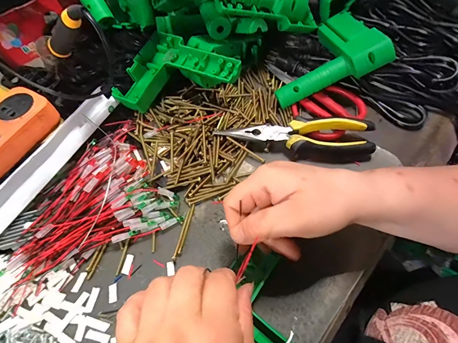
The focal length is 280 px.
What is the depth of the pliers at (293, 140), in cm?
34.5
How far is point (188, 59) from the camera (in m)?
0.344
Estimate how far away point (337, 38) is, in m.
0.368
